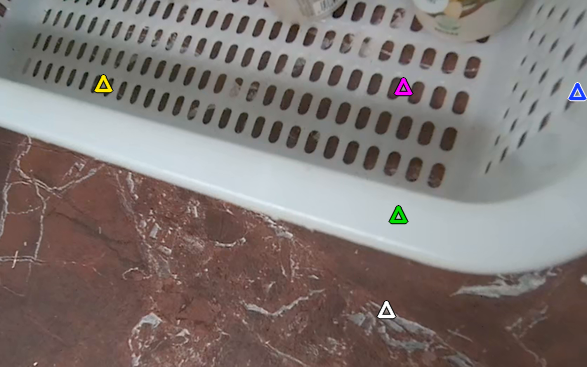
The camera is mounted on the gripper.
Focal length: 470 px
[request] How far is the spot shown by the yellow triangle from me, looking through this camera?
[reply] 0.272 m.
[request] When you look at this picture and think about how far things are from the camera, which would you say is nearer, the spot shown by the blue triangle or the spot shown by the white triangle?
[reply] The spot shown by the blue triangle.
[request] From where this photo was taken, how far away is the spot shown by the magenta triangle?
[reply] 0.224 m.
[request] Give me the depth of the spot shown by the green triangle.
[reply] 0.106 m.
